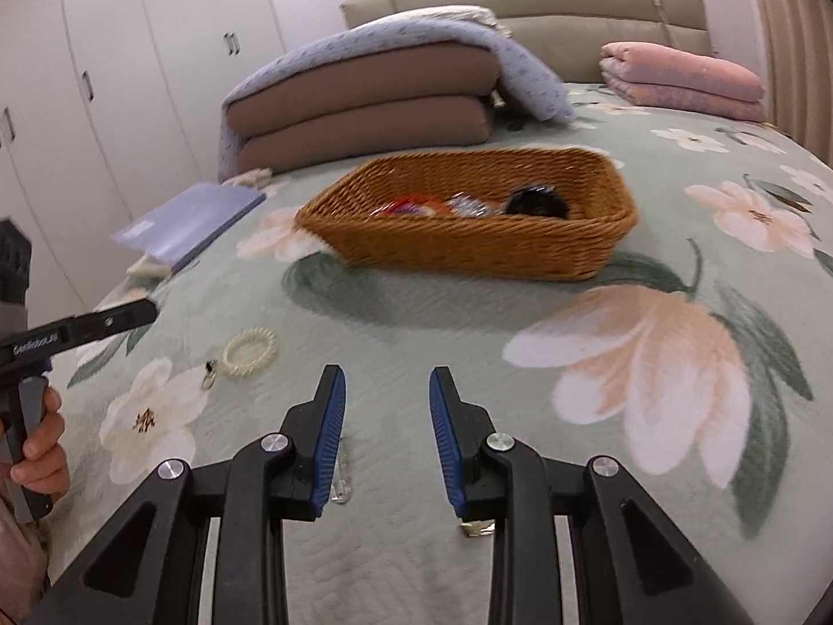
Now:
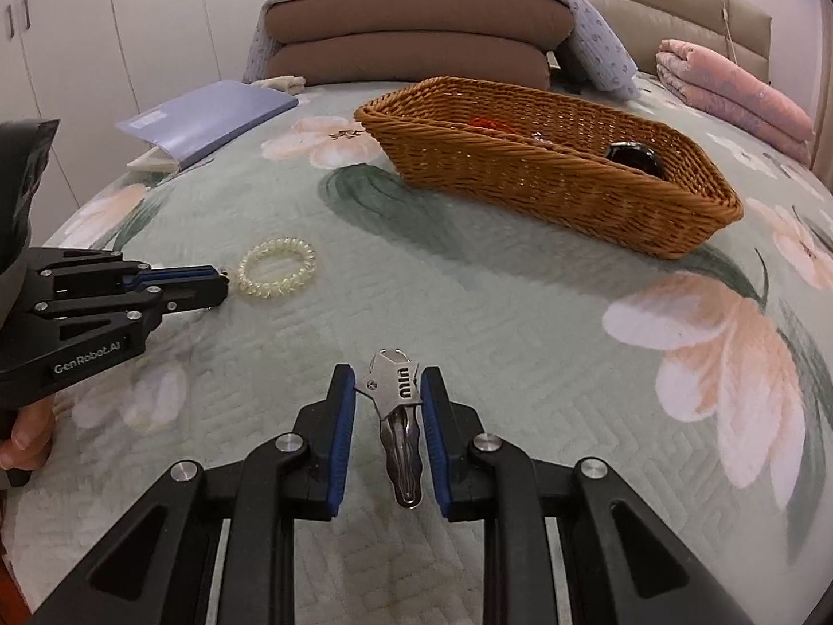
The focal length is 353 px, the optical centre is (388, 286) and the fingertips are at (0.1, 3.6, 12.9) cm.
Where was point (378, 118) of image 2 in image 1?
[312, 221]
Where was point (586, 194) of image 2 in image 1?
[486, 247]
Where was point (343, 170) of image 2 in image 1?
[301, 261]
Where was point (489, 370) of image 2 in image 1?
[404, 406]
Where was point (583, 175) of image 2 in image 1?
[472, 234]
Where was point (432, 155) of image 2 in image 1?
[360, 242]
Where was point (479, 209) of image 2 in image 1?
[407, 276]
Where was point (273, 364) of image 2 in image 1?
[253, 423]
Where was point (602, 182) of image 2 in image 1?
[491, 235]
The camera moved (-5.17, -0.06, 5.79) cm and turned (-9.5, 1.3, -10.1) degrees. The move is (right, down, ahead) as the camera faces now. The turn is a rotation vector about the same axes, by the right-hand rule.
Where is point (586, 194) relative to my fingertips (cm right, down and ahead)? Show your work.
Same point in image 1: (486, 247)
Lens distortion: too large to triangulate
Estimated depth ≈ 19.3 cm
Right of the camera ≈ 12.6 cm
Down from the camera ≈ -5.8 cm
From the fingertips = (right, down, depth) − fingertips = (12.6, -5.8, 19.3) − (0.1, 3.6, 12.9) = (12.5, -9.4, 6.4) cm
Would closing now pinch that exact spot? no
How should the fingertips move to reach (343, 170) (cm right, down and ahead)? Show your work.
Same point in image 1: (301, 261)
Lens distortion: small
Without the rotation = (301, 261) rotated by (9.5, -1.3, 10.1) degrees = (301, 185)
Disparity in x = 301 − 343 = -42 px
Pixels from centre = 301 − 388 = -87 px
Depth = (focal length × move right − pixels from centre × move ahead) ÷ disparity = (353 × (-5.17) − (-87) × 5.79) ÷ (-42) = (-1825.01 − (-503.73)) ÷ (-42) = -1321.28 ÷ (-42) = 31.5 cm
Right of the camera ≈ -4.2 cm
Down from the camera ≈ -10.8 cm
From the fingertips = (right, down, depth) − fingertips = (-4.2, -10.8, 31.5) − (0.1, 3.6, 12.9) = (-4.3, -14.4, 18.6) cm
Would closing now pinch that exact spot? no
